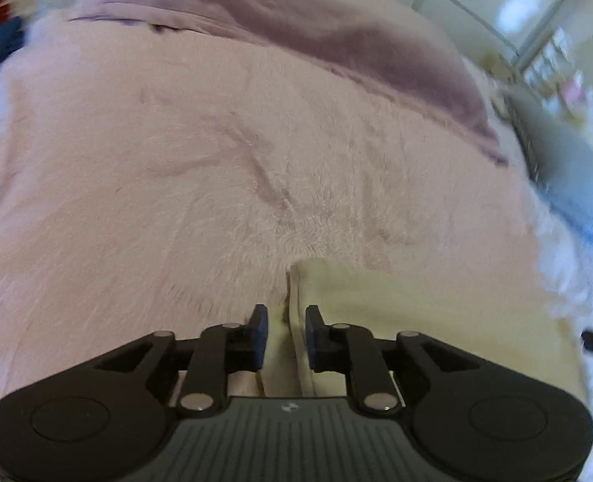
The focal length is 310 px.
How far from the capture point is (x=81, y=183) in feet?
0.64

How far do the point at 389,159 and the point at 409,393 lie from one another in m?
0.30

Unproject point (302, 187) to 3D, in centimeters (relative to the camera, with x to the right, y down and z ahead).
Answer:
(0.5, -4.6, 26.7)

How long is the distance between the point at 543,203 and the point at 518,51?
1.77 meters

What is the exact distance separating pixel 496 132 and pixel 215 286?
569 mm

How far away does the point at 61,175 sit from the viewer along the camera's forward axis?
0.630ft

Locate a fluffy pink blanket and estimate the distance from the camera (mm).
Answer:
(211, 157), 251 mm

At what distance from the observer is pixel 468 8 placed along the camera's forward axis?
1.28 meters

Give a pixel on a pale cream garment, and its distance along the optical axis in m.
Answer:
[401,317], 0.215 m

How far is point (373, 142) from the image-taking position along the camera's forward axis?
13.40 inches

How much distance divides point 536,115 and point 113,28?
851 mm

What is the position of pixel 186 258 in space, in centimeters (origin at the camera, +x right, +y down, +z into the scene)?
(-7.3, 1.2, 20.0)

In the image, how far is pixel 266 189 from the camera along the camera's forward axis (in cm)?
25.3

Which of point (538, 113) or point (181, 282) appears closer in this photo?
point (181, 282)

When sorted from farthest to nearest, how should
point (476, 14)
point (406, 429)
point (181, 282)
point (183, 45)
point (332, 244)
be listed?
point (476, 14), point (183, 45), point (332, 244), point (181, 282), point (406, 429)

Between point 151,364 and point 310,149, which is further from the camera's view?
point 310,149

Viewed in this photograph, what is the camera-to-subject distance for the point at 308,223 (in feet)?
0.82

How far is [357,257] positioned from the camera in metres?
0.25

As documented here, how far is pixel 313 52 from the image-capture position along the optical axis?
0.37m
